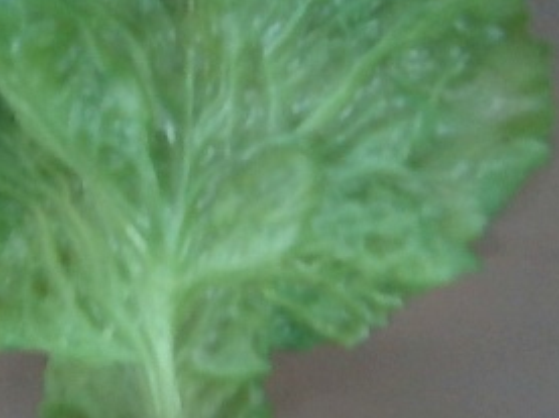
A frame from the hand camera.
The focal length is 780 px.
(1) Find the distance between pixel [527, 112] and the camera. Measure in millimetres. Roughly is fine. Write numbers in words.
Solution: one hundred fifty millimetres
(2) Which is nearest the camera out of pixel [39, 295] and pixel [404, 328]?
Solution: pixel [39, 295]
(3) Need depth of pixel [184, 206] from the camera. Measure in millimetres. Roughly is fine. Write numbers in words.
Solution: one hundred forty-one millimetres
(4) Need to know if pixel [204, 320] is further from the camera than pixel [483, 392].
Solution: no
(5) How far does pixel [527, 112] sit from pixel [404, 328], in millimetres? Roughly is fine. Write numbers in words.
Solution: fifty-six millimetres
